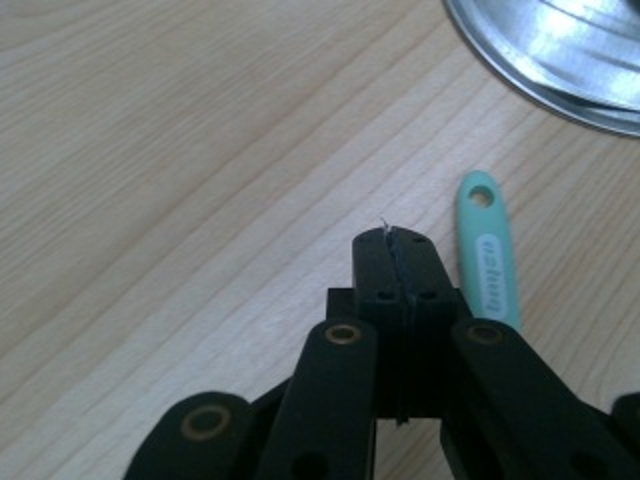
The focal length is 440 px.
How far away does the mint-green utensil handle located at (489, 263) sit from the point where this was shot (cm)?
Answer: ~12 cm
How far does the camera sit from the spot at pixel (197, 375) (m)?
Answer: ~0.13 m
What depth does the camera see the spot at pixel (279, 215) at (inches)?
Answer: ~5 in
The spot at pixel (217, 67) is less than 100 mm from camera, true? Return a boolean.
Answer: false
